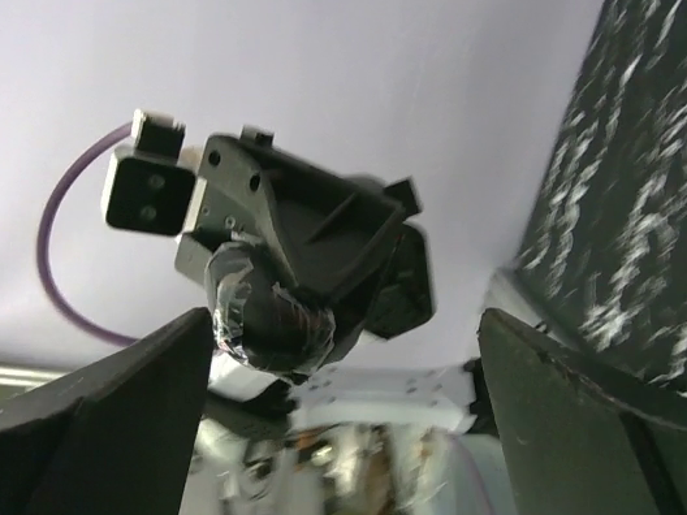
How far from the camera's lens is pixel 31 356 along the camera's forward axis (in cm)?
86.9

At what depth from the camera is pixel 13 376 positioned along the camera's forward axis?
2.756 feet

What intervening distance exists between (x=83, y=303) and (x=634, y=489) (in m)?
0.90

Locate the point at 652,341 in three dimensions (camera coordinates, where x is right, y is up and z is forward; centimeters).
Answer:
(31.1, -8.4, 50.7)

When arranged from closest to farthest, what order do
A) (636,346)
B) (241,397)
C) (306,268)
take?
1. (306,268)
2. (241,397)
3. (636,346)

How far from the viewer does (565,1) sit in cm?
70.0

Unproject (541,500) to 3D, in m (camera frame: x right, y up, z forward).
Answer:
(0.039, -0.048, 0.101)

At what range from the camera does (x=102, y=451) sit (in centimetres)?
8.4

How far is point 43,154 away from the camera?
0.73 meters

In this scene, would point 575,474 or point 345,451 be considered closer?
point 575,474

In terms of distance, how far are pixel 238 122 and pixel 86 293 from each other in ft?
1.24

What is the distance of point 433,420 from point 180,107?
0.54 meters

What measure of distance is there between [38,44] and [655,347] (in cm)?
82.7

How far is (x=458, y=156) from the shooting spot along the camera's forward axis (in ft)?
2.57

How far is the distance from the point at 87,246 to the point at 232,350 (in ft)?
2.43

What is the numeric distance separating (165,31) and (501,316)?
2.273 feet

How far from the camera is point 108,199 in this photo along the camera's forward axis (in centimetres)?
26.0

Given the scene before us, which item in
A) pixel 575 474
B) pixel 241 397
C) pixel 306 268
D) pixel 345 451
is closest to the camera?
pixel 575 474

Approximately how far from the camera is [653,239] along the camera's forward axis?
52.3 centimetres

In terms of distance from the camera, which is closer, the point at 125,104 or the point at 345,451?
the point at 125,104

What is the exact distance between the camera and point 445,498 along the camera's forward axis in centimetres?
93.2

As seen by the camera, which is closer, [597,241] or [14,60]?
[597,241]

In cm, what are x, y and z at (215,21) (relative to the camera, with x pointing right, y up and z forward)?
(-17.2, 31.8, 67.7)
